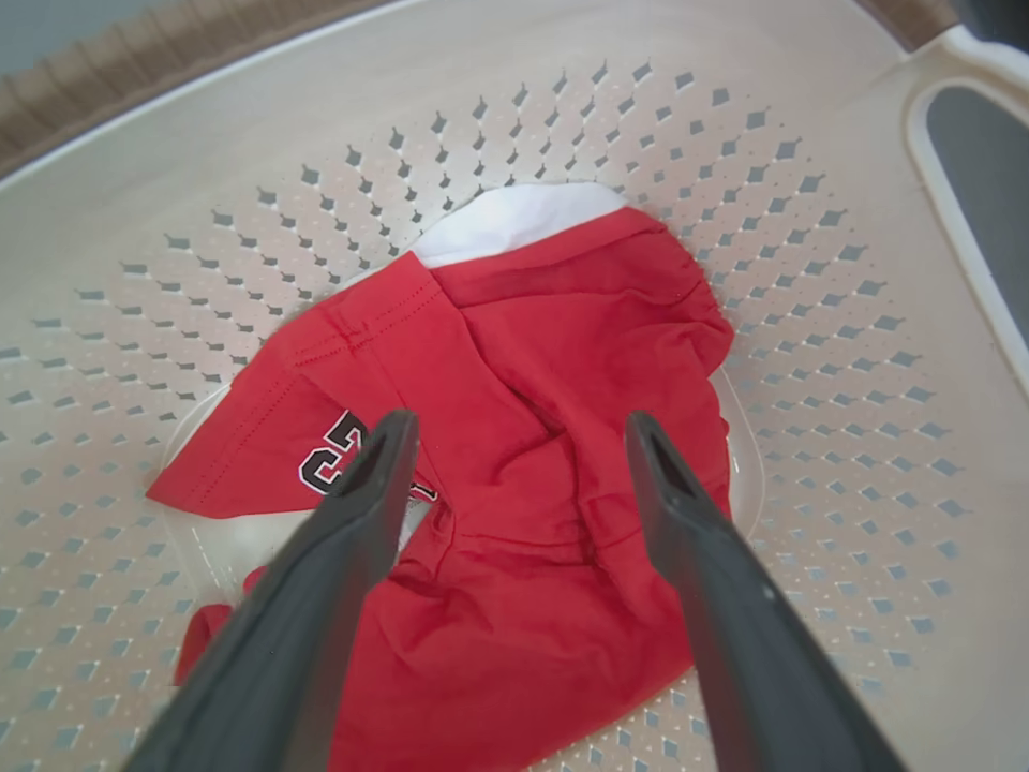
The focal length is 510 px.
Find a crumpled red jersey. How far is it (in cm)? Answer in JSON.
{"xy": [524, 354], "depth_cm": 18.7}
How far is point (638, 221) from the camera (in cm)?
19.8
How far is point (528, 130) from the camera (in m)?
0.18
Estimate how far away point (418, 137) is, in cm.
15.8
